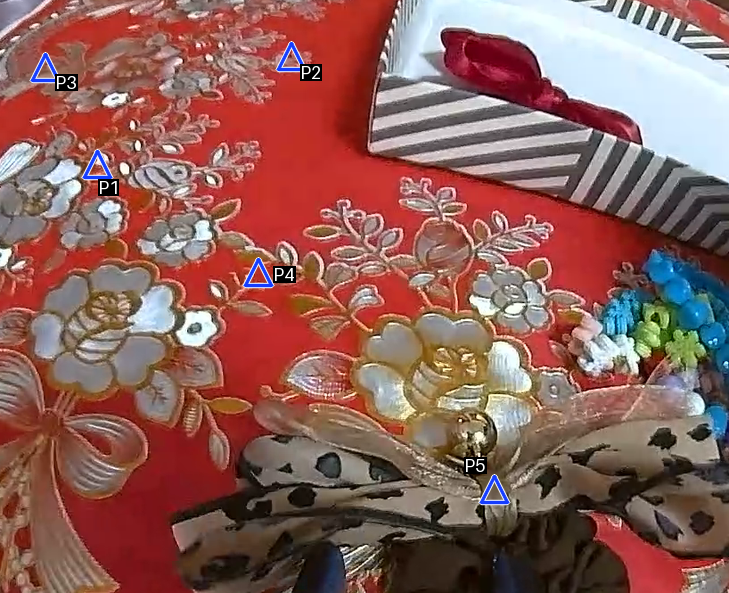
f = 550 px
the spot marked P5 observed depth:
115 millimetres
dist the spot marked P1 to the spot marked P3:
131 millimetres
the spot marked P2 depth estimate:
269 millimetres
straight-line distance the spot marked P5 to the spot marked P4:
100 millimetres
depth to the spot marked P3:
267 millimetres
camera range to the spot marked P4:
174 millimetres
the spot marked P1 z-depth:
207 millimetres
